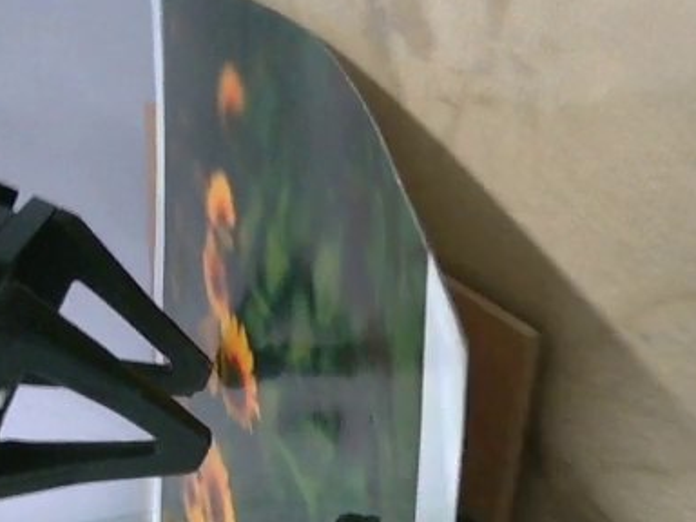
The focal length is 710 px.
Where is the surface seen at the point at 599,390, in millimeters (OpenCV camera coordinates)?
(33, 17, 91)

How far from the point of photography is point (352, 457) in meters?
0.15

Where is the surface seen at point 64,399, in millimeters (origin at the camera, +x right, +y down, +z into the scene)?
(-212, 105, 542)

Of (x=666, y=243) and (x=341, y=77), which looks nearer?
(x=666, y=243)

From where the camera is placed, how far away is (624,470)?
8.7 cm

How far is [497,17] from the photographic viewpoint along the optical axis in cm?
10.8

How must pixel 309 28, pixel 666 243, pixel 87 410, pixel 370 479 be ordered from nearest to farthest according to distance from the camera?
1. pixel 666 243
2. pixel 370 479
3. pixel 309 28
4. pixel 87 410

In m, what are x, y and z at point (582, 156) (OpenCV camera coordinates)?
(0.031, -0.014, 0.092)

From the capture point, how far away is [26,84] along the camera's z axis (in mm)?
391

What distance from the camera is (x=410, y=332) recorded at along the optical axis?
12.3cm

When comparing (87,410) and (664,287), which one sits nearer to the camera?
(664,287)

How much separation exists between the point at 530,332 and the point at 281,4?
12.8 centimetres

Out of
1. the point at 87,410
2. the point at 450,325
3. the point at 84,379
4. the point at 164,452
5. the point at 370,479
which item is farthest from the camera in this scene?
the point at 87,410

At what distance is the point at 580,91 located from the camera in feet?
0.30

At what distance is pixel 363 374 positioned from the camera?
0.476ft

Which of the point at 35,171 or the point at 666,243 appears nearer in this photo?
the point at 666,243

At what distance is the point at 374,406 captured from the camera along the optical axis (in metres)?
0.14

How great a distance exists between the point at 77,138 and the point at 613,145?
38.1 cm

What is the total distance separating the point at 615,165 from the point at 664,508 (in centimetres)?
4.2

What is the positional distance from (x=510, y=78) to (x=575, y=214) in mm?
25

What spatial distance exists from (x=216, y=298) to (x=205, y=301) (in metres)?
0.02

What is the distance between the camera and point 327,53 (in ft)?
0.53

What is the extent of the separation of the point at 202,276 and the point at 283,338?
0.315 ft
